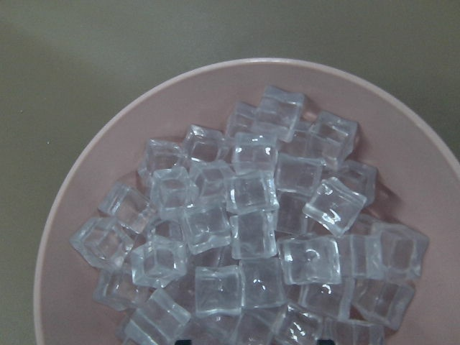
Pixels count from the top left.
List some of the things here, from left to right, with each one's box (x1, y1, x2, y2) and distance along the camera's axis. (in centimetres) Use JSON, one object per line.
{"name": "pink bowl", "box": [34, 58, 460, 345], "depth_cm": 15.7}
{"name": "clear plastic ice cube", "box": [70, 217, 134, 271], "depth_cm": 18.3}
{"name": "clear plastic ice cube", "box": [93, 270, 150, 311], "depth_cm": 18.1}
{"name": "clear plastic ice cube", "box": [130, 236, 188, 288], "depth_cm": 18.2}
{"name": "clear plastic ice cube", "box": [137, 139, 185, 188], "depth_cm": 19.9}
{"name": "clear plastic ice cube", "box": [150, 167, 198, 219], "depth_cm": 18.9}
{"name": "clear plastic ice cube", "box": [180, 203, 231, 254], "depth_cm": 18.2}
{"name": "clear plastic ice cube", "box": [182, 125, 229, 162], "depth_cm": 20.3}
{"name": "clear plastic ice cube", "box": [195, 265, 242, 317], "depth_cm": 17.5}
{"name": "clear plastic ice cube", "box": [225, 102, 256, 137], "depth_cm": 19.5}
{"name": "clear plastic ice cube", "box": [226, 172, 279, 213], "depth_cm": 18.2}
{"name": "clear plastic ice cube", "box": [230, 211, 277, 259], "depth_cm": 17.7}
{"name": "clear plastic ice cube", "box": [231, 132, 277, 175], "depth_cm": 18.8}
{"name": "clear plastic ice cube", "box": [239, 257, 286, 308], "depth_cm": 17.2}
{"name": "clear plastic ice cube", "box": [251, 86, 305, 142], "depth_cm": 18.5}
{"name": "clear plastic ice cube", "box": [275, 153, 323, 196], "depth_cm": 18.2}
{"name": "clear plastic ice cube", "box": [278, 236, 341, 285], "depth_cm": 16.7}
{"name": "clear plastic ice cube", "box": [303, 177, 366, 236], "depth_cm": 17.6}
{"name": "clear plastic ice cube", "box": [308, 111, 358, 170], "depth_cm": 18.2}
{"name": "clear plastic ice cube", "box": [353, 280, 415, 331], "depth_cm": 16.4}

